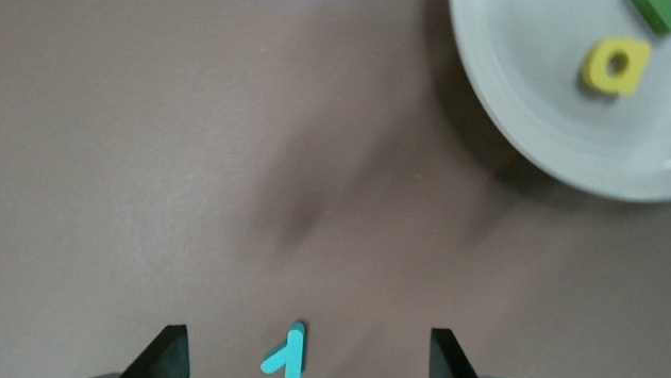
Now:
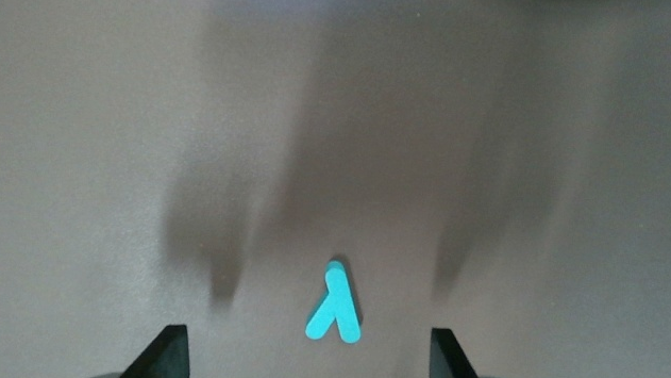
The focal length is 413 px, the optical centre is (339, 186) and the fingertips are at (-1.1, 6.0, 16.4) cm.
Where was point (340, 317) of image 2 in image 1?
[289, 363]
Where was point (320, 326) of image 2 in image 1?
[272, 365]
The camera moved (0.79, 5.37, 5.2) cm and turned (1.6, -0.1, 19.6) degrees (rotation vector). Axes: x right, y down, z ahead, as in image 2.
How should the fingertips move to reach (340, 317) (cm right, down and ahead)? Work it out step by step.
Match in image 1: (289, 363)
Lens distortion: small
With the camera's turn undone = (289, 363) rotated by (-1.6, 0.1, -19.6) degrees = (354, 383)
Shift in y = 383 - 317 = 66 px
Pixels from centre = 383 - 186 = 197 px
Depth = (focal length · move down - pixels from centre · move ahead) / shift = (413 · 5.37 - 197 · 5.2) / 66 = (2217.81 - 1024.4) / 66 = 1193.41 / 66 = 18.1 cm
Right of the camera = (x - centre x) · depth / focal length = (340 - 339) · 18.1 / 413 = 0.0 cm
Down from the camera = (y - centre y) · depth / focal length = (317 - 186) · 18.1 / 413 = 5.7 cm
From the fingertips = (right, down, depth) - fingertips = (0.0, 5.7, 18.1) - (-1.1, 6.0, 16.4) = (1.1, -0.3, 1.7) cm
Between the fingers? no
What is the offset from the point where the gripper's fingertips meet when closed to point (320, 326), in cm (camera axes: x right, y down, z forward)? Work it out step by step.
Match in image 1: (272, 365)
Lens distortion: small
With the camera's turn undone = (272, 365) rotated by (-1.6, 0.1, -19.6) degrees = (339, 391)
Shift in y = 391 - 326 = 65 px
Pixels from centre = 391 - 186 = 205 px
Depth = (focal length · move down - pixels from centre · move ahead) / shift = (413 · 5.37 - 205 · 5.2) / 65 = (2217.81 - 1066) / 65 = 1151.81 / 65 = 17.7 cm
Right of the camera = (x - centre x) · depth / focal length = (320 - 339) · 17.7 / 413 = -0.8 cm
Down from the camera = (y - centre y) · depth / focal length = (326 - 186) · 17.7 / 413 = 6.0 cm
From the fingertips = (right, down, depth) - fingertips = (-0.8, 6.0, 17.7) - (-1.1, 6.0, 16.4) = (0.3, 0.0, 1.3) cm
Between the fingers? maybe
